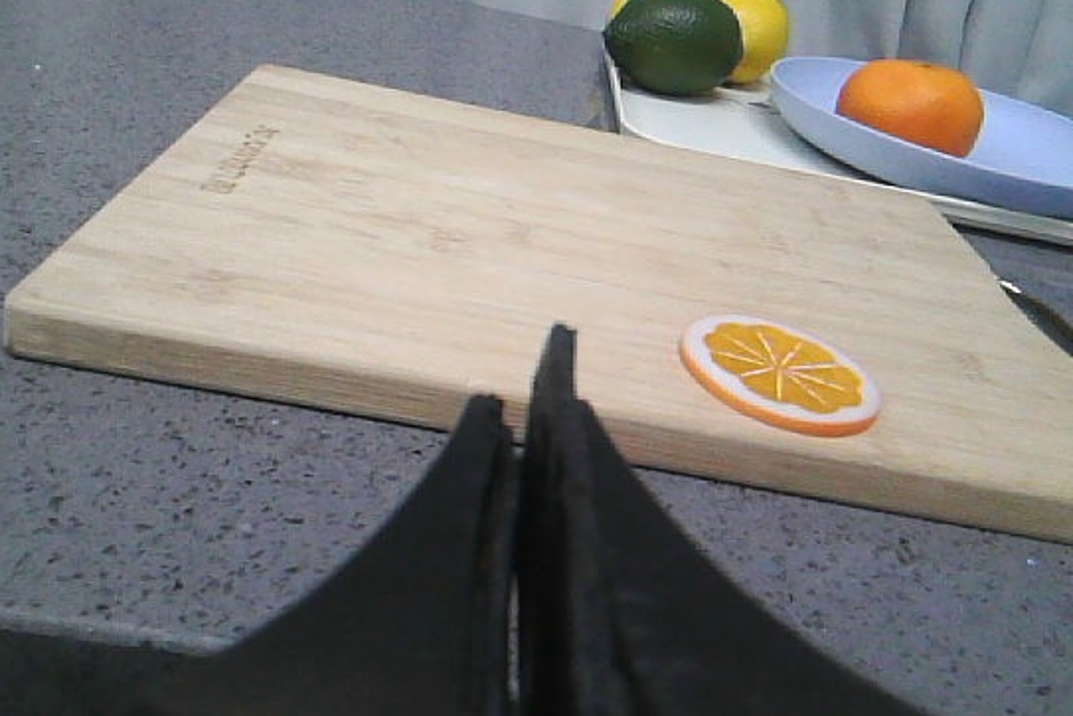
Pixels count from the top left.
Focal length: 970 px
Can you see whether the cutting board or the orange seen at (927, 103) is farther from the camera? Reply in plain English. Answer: Between the cutting board and the orange seen at (927, 103), the object deeper in the scene is the orange.
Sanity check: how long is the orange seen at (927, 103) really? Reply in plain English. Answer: The longest visible dimension of the orange seen at (927, 103) is 72 mm.
